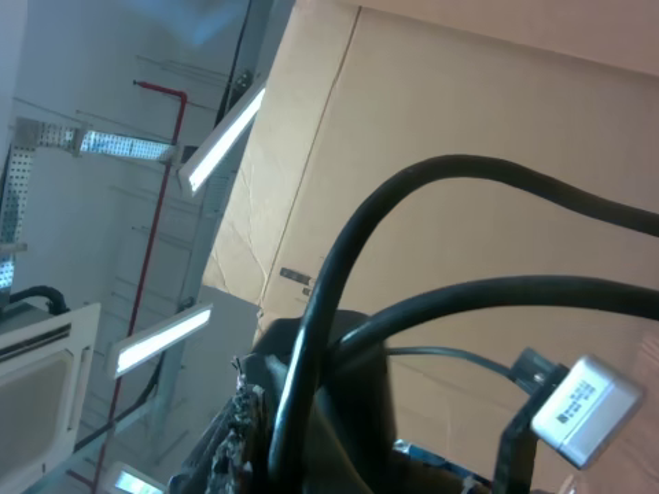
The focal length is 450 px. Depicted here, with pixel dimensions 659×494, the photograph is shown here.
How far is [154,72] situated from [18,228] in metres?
1.861

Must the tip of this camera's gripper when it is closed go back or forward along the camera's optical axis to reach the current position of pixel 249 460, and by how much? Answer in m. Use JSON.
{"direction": "back", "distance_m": 0.031}

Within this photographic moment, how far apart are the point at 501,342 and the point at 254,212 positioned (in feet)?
1.867

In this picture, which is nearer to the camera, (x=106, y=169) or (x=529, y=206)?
(x=529, y=206)

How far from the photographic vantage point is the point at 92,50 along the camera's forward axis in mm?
2693

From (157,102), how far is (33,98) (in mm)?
1181

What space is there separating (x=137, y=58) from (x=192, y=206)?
116.9 cm

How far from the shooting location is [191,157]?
3050 millimetres

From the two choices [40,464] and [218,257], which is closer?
[218,257]

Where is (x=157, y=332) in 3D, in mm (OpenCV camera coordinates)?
(-1258, 626, 3155)

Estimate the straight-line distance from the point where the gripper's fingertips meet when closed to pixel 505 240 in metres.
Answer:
0.852

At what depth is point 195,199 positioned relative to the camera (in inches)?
140.10

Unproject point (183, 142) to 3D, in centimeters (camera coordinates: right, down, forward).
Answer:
(-120.5, -86.5, 357.1)

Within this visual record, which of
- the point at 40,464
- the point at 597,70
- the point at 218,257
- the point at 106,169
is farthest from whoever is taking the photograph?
the point at 106,169

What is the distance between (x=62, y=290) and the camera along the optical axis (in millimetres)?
3075

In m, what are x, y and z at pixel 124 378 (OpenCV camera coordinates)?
(-1.699, 1.086, 3.547)

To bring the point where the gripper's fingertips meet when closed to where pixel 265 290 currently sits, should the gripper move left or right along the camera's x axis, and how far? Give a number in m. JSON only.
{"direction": "left", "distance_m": 0.134}

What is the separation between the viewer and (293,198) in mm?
980

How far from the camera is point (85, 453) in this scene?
10.118 ft

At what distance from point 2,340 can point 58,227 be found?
49.68 inches

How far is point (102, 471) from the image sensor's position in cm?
342.2

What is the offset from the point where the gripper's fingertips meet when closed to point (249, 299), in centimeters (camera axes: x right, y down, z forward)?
(-17.1, 8.3, 88.9)

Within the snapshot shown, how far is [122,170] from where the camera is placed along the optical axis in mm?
3348

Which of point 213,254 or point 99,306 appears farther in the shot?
point 99,306

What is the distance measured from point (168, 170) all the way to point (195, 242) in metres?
0.622

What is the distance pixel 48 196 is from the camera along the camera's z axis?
2721 millimetres

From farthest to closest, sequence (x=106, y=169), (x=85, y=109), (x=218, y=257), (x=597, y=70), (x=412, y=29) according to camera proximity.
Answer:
(x=106, y=169) → (x=85, y=109) → (x=218, y=257) → (x=412, y=29) → (x=597, y=70)
